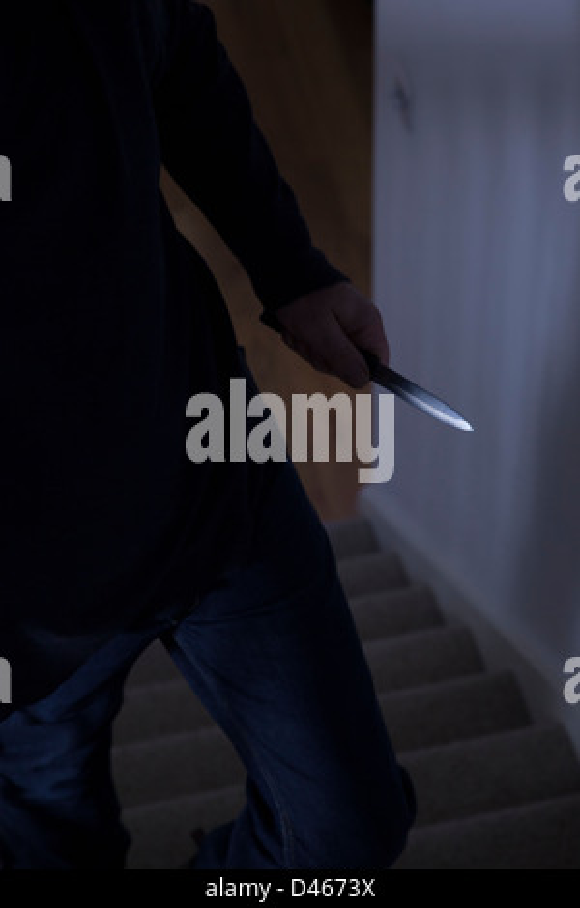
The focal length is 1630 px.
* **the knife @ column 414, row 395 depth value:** 136cm
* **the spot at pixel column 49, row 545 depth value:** 131cm
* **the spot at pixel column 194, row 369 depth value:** 141cm
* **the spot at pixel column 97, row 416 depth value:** 130cm
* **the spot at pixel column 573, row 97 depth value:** 179cm
